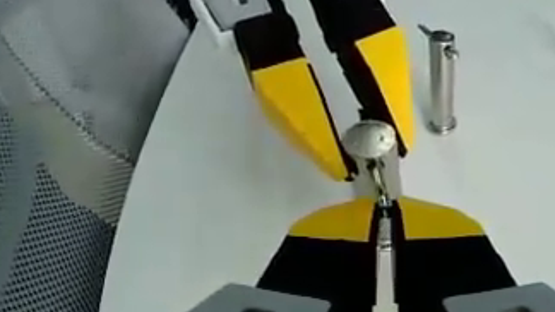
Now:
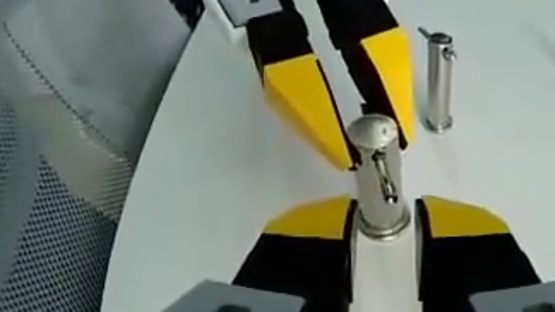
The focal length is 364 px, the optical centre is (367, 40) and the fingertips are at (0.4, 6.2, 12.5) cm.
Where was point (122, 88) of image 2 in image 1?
[121, 90]
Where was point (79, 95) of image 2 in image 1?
[77, 99]
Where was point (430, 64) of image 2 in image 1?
[432, 63]
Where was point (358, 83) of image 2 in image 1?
[355, 87]
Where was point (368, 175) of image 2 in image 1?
[365, 185]
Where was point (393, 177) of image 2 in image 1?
[389, 187]
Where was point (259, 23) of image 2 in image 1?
[247, 26]
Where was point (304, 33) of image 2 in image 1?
[294, 36]
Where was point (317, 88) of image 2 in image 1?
[309, 94]
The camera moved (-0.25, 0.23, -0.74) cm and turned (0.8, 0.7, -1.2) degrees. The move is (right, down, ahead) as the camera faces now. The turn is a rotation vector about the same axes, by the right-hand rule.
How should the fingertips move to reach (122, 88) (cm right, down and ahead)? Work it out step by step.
In image 1: (121, 90)
Lens distortion: too large to triangulate
Estimated depth: about 26.8 cm
Right of the camera: about -21.9 cm
Down from the camera: about 4.3 cm
From the fingertips = (right, down, depth) - fingertips = (-21.9, 4.3, 26.8) - (0.4, 6.2, 12.5) = (-22.3, -1.9, 14.3) cm
Is that point where the fingertips would close? no
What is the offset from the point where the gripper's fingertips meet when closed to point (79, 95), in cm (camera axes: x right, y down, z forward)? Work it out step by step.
In image 1: (77, 99)
Lens distortion: too large to triangulate
Estimated depth: about 22.9 cm
Right of the camera: about -24.0 cm
Down from the camera: about 4.6 cm
From the fingertips = (right, down, depth) - fingertips = (-24.0, 4.6, 22.9) - (0.4, 6.2, 12.5) = (-24.4, -1.6, 10.4) cm
Is that point where the fingertips would close? no
